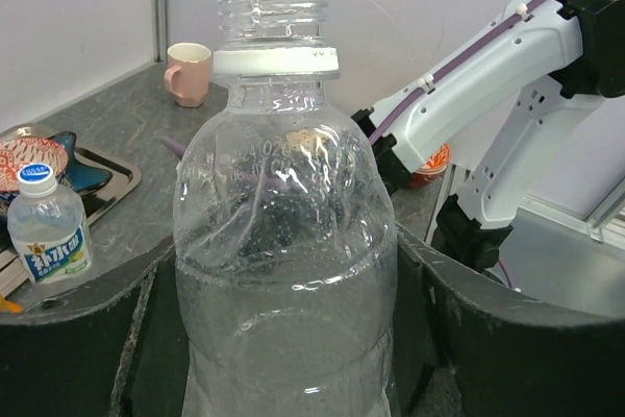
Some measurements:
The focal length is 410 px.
What direction, left or right, puts the gripper in line with the bottle at column 47, row 224?
a) right
b) left
=> b
